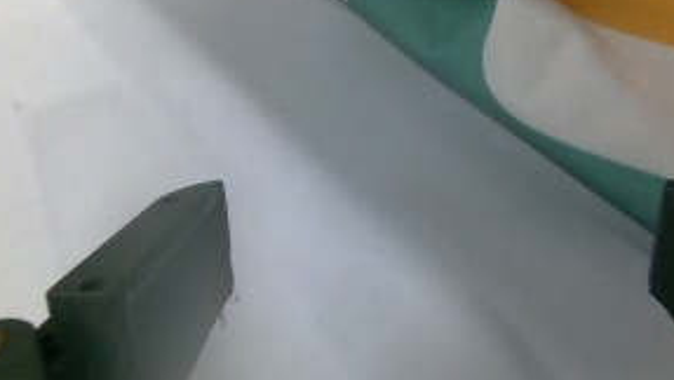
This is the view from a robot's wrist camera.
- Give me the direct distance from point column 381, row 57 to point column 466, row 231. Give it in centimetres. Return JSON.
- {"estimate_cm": 8.3}
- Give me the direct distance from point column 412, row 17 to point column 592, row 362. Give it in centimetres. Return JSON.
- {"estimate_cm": 12.0}
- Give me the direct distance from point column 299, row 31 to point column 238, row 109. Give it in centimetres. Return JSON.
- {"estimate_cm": 4.8}
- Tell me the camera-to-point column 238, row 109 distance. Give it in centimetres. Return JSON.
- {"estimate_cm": 18.8}
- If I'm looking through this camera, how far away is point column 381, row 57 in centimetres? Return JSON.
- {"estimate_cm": 20.0}
